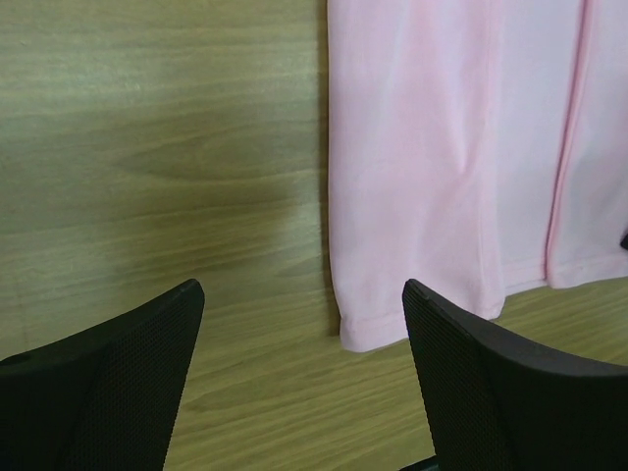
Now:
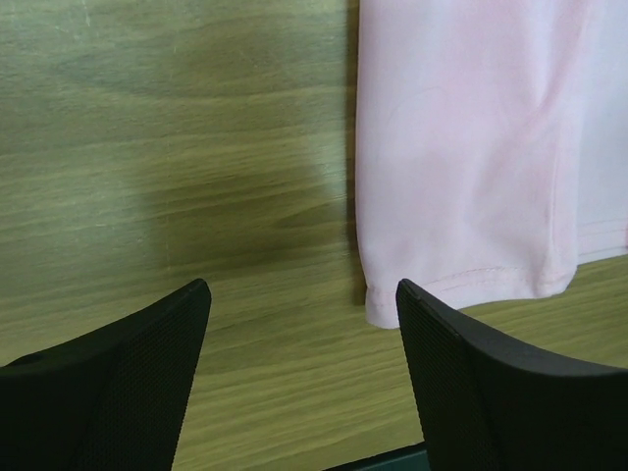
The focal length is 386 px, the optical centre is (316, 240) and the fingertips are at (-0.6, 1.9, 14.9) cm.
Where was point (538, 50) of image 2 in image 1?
[457, 134]
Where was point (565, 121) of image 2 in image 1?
[483, 181]
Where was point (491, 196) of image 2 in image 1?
[433, 241]
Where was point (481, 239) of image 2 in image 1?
[429, 276]
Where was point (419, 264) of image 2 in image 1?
[382, 297]
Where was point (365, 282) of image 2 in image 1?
[339, 315]
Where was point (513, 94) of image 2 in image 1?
[443, 164]
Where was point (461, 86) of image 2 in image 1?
[405, 160]
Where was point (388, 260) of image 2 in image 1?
[357, 293]
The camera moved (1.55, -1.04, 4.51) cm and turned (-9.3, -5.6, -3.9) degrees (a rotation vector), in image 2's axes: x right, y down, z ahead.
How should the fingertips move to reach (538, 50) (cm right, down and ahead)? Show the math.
Match in image 1: (457, 134)
Lens distortion: small, but the shift is too small to rely on once the turn is undone
Depth by eye ≈ 15.8 cm
Right of the camera ≈ 9.2 cm
Down from the camera ≈ -7.9 cm
Offset = (right, down, depth) - fingertips = (9.2, -7.9, 15.8) - (-0.6, 1.9, 14.9) = (9.8, -9.8, 0.9) cm
Is that point where the fingertips would close? no
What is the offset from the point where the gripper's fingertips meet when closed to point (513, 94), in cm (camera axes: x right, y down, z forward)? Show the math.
Match in image 1: (443, 164)
Lens distortion: small, but the shift is too small to rely on once the turn is undone
Depth by eye ≈ 16.3 cm
Right of the camera = (x - centre x) × depth / focal length = (513 - 316) × 16.3 / 386 = 8.3 cm
Down from the camera = (y - centre y) × depth / focal length = (94 - 240) × 16.3 / 386 = -6.2 cm
Offset = (right, down, depth) - fingertips = (8.3, -6.2, 16.3) - (-0.6, 1.9, 14.9) = (8.9, -8.1, 1.4) cm
Is that point where the fingertips would close? no
